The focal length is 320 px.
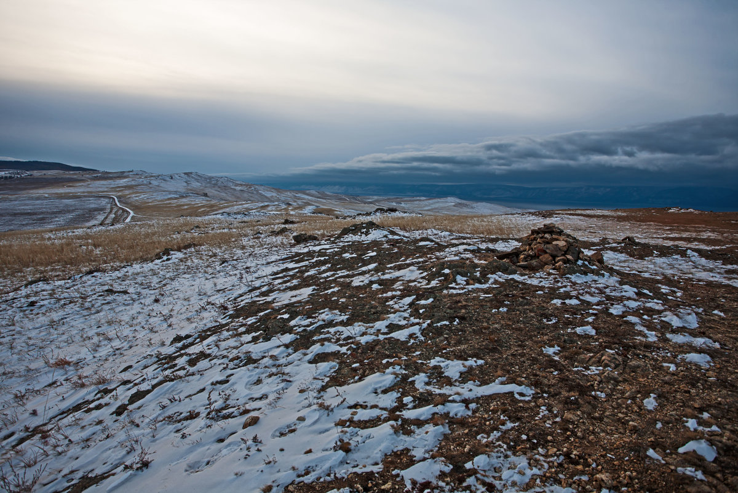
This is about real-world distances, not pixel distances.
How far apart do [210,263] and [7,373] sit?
31.3ft

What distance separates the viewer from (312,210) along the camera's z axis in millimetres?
76500

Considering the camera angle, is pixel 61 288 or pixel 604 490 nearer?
pixel 604 490

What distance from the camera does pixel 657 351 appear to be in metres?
5.56

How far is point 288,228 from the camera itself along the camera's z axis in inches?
1132

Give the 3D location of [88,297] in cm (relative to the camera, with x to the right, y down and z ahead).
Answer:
(-1101, 201, 1239)

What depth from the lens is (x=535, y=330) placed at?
21.5 feet

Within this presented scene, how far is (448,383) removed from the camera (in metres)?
5.15

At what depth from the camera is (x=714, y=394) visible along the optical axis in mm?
4359

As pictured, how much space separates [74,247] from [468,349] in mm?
28283

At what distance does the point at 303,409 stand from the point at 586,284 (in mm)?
8217

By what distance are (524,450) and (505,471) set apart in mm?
417

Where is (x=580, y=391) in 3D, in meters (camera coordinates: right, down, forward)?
(3.14, 2.14, 4.67)

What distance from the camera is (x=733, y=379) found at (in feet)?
15.5

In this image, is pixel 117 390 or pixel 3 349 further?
pixel 3 349

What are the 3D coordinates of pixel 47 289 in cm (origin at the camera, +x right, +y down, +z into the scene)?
(-1369, 183, 1343)

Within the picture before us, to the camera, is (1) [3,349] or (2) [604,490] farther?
(1) [3,349]

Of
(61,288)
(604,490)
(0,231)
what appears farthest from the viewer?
(0,231)

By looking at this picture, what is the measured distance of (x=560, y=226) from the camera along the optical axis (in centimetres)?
3050

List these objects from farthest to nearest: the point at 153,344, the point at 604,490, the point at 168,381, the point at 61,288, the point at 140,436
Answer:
the point at 61,288 → the point at 153,344 → the point at 168,381 → the point at 140,436 → the point at 604,490

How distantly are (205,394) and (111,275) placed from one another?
13.5 metres

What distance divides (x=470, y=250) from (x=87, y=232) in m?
40.4

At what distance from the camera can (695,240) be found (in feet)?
64.4
